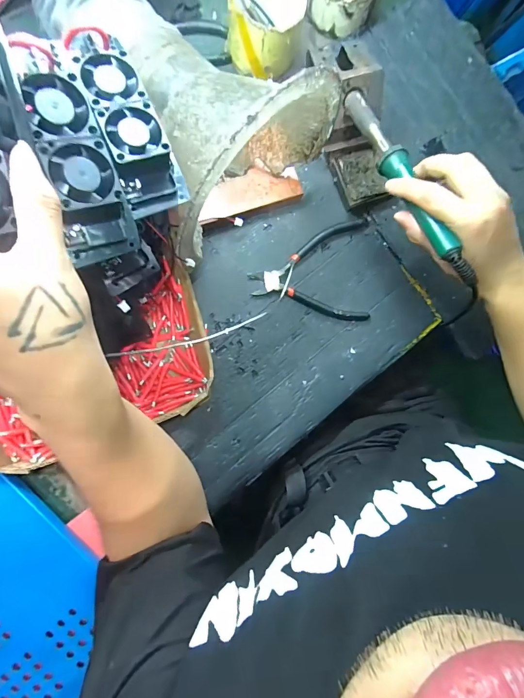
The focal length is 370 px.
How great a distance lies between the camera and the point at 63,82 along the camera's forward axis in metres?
0.23

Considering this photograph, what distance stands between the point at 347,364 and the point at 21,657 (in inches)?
18.31

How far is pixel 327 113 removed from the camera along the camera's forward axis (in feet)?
1.17

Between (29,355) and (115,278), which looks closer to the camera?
(29,355)

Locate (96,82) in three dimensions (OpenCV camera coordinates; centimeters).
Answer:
(-11.4, -18.3, 25.2)

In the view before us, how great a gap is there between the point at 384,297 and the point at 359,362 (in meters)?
0.09

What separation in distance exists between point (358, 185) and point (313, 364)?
230mm

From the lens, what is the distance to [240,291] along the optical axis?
1.441 feet

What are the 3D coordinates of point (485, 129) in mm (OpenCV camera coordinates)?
(298, -292, 488)

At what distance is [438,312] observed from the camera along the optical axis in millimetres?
472

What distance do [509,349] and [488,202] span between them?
0.16 metres

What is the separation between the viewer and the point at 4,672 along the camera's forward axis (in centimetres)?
37.1

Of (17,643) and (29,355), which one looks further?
(17,643)

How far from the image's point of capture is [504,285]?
14.19 inches

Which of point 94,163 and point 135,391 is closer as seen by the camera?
point 94,163

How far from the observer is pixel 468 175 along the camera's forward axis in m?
0.33

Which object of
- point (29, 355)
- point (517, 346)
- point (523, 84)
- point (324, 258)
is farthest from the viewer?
point (523, 84)

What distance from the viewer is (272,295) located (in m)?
0.44

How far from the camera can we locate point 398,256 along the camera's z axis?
1.554 ft

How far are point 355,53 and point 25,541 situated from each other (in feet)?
2.11

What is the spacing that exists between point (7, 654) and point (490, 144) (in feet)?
2.69

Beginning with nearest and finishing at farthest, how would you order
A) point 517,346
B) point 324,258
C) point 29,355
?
point 29,355 < point 517,346 < point 324,258

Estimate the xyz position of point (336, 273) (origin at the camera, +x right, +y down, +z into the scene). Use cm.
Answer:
(9.4, -9.5, 46.1)
